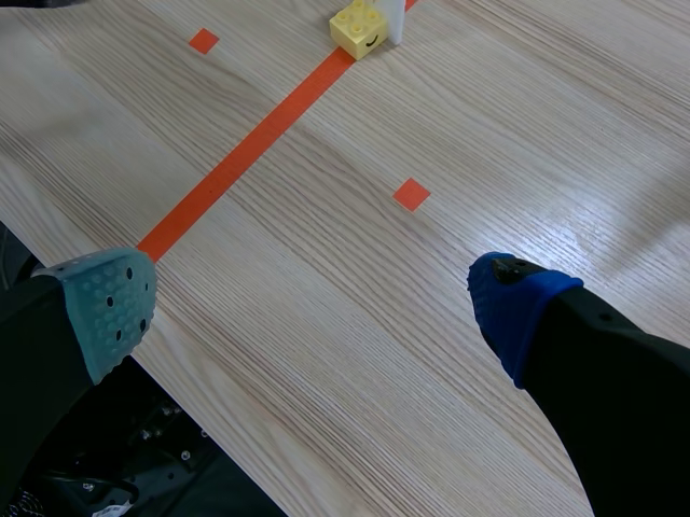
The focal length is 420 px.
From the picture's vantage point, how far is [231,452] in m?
0.261

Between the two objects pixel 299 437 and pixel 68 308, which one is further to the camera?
pixel 299 437

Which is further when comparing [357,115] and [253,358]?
[357,115]

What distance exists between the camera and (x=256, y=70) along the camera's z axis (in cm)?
34.0

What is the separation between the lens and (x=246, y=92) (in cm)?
33.5

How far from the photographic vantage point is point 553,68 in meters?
0.332

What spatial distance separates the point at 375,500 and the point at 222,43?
360 millimetres

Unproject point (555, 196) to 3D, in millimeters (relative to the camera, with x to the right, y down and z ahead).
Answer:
(147, -43, 302)

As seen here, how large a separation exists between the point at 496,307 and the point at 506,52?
0.308 meters

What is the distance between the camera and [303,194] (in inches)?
12.15

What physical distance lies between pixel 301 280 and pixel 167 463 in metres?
0.332

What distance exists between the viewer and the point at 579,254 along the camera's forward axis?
0.950 ft

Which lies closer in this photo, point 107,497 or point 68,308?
point 68,308

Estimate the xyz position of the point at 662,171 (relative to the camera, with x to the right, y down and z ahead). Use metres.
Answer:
(0.227, -0.062, 0.304)

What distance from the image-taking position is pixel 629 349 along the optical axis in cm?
6.8

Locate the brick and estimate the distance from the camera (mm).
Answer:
(361,26), 325 mm

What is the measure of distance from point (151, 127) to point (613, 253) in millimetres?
355

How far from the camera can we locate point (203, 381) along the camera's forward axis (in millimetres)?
273
